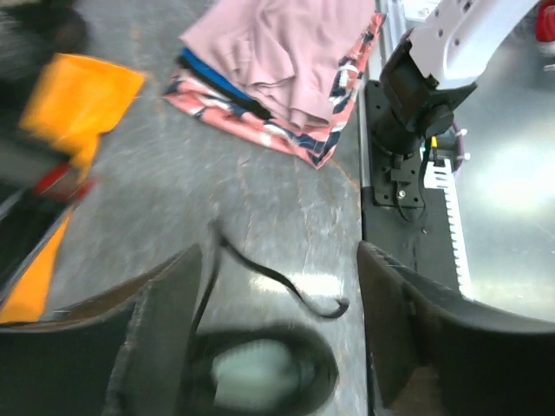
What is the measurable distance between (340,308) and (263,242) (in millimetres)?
115

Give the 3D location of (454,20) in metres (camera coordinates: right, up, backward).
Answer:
(0.143, 0.157, -0.278)

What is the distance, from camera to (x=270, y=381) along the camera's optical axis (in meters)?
0.297

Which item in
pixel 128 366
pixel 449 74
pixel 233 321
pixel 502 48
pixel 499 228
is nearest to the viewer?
pixel 128 366

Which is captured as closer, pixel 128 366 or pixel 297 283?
pixel 128 366

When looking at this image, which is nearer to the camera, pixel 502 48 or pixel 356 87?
pixel 356 87

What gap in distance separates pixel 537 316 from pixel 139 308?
0.478m

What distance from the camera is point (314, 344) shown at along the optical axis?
263mm

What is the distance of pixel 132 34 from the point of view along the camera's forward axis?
489 millimetres

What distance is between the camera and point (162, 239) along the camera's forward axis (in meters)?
0.385

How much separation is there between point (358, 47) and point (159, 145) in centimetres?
31.2

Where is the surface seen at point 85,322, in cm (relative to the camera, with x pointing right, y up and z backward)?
(-3.8, -2.2, -6.5)

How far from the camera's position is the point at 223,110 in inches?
16.99

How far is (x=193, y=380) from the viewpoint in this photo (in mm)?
242

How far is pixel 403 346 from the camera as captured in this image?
85 mm

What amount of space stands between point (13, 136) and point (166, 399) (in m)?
0.107

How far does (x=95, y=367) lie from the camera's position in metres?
0.060
